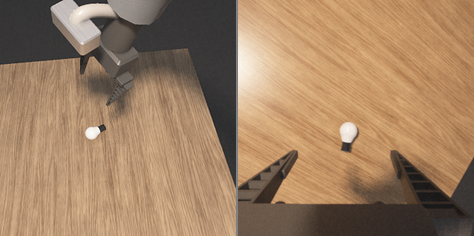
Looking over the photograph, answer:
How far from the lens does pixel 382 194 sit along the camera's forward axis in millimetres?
436

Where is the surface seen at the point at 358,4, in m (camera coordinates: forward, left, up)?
(0.402, -0.004, 0.208)

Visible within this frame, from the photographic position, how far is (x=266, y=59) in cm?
36.4

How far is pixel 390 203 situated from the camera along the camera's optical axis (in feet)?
1.45

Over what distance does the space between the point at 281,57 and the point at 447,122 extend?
1.163ft

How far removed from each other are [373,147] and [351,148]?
4.3 centimetres

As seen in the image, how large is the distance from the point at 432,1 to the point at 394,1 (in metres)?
0.09

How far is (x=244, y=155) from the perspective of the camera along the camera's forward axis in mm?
362

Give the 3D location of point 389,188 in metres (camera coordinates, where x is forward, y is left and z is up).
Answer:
(0.439, -0.066, -0.142)

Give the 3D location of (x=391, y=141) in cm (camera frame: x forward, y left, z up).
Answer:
(43.5, -7.0, -4.5)

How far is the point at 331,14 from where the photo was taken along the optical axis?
1.278 feet

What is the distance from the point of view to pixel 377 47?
41.7 cm

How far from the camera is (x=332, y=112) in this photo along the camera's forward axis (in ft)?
1.31

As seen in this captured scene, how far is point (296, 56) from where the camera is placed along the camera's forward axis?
0.38m

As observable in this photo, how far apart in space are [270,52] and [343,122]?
0.17m

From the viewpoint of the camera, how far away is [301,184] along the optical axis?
1.281ft
